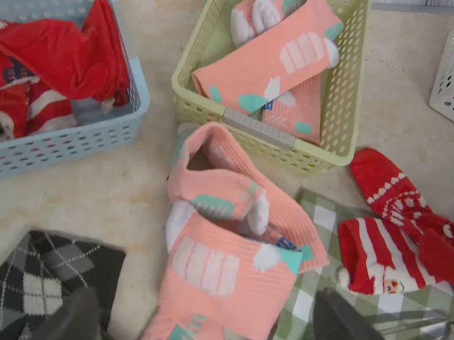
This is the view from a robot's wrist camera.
Distance from the claw tips to the pink socks near column 221, row 263 is estimated at 17.2 centimetres.
